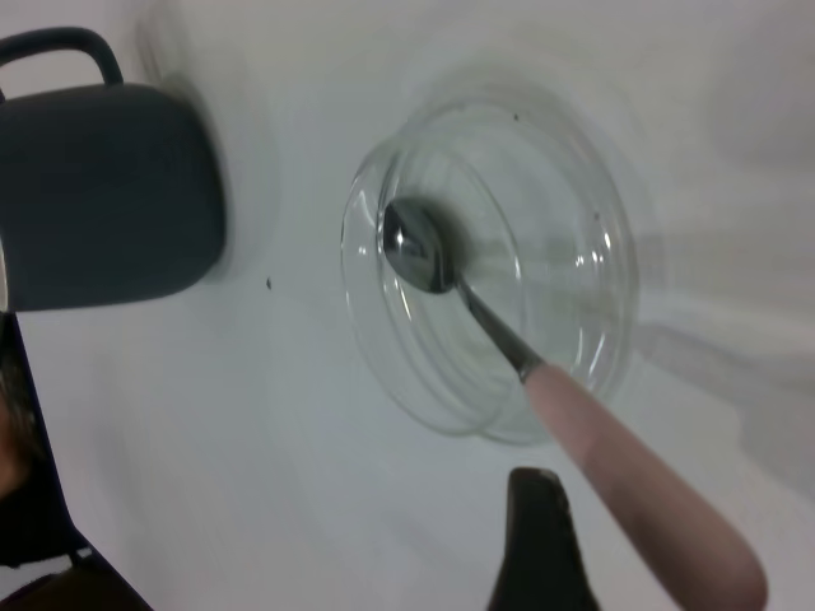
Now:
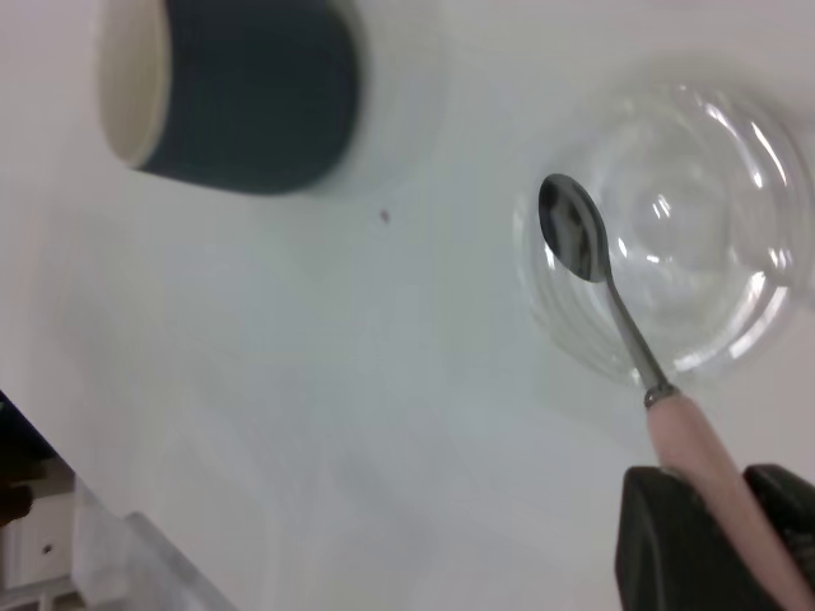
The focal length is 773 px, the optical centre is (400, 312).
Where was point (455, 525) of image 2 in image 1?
[409, 593]
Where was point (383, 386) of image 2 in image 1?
[314, 458]
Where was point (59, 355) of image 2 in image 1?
[101, 491]
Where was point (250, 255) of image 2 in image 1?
[186, 354]
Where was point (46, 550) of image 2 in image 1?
out of view
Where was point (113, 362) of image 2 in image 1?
[134, 487]
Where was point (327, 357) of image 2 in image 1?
[267, 440]
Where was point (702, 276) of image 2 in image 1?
[510, 264]
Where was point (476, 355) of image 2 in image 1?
[369, 406]
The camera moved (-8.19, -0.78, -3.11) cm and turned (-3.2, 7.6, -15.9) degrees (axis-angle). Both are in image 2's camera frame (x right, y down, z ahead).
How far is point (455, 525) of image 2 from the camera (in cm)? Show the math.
Match in image 1: (409, 593)
Lens distortion: small
With the camera's turn undone = (409, 593) rotated by (3.2, -7.6, 15.9) degrees = (237, 527)
Shift in x = 237 − 455 = -218 px
Pixels from centre = 237 − 400 = -163 px
Depth = (focal length × move right − pixels from centre × move ahead) ÷ shift = (773 × (-8.19) − (-163) × (-3.11)) ÷ (-218) = (-6330.87 − 506.93) ÷ (-218) = -6837.8 ÷ (-218) = 31.4 cm
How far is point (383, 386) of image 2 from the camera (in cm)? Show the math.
Match in image 1: (314, 458)
Lens distortion: small
With the camera's turn undone = (314, 458) rotated by (3.2, -7.6, 15.9) degrees = (179, 374)
Shift in x = 179 − 383 = -204 px
Pixels from centre = 179 − 400 = -221 px
Depth = (focal length × move right − pixels from centre × move ahead) ÷ shift = (773 × (-8.19) − (-221) × (-3.11)) ÷ (-204) = (-6330.87 − 687.31) ÷ (-204) = -7018.18 ÷ (-204) = 34.4 cm
